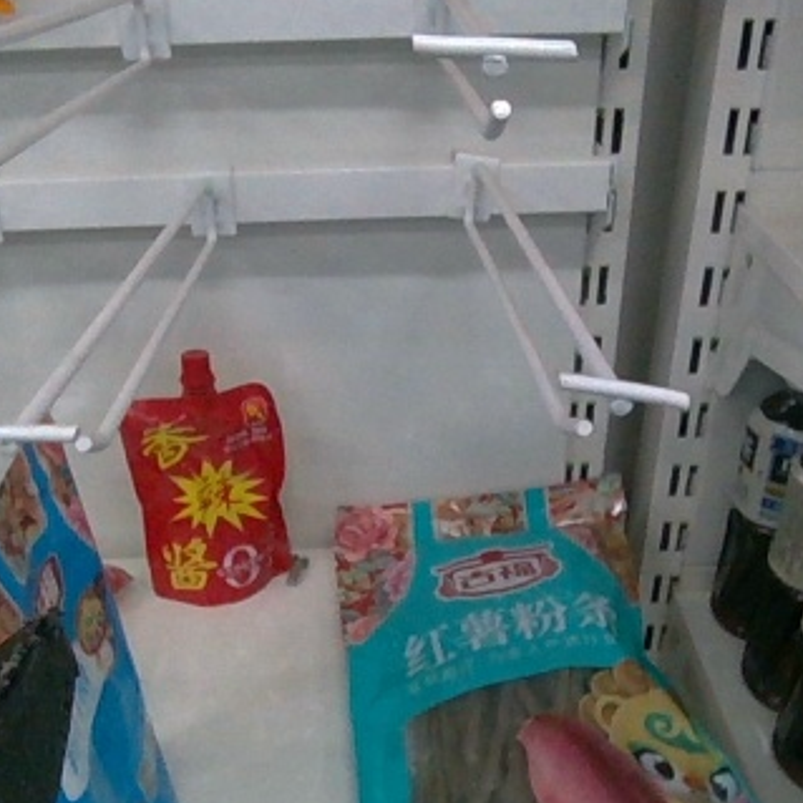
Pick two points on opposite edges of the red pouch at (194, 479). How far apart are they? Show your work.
Physical size ≈ 9.1 cm
Opposite edges: (138, 491), (283, 461)
Size in pixels = sqrt((283 - 138)^2 + (491 - 461)^2) = 148 px
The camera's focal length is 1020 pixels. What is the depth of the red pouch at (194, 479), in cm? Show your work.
Distance from the camera = focal length * physical size / size in pixels = 1020 * 9.1 / 148 = 62.7 cm
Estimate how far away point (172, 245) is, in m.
0.599
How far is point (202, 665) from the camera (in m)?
0.615
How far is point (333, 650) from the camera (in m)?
0.627
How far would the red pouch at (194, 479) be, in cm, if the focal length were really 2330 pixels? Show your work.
Distance from the camera = focal length * physical size / size in pixels = 2330 * 9.1 / 148 = 143.3 cm
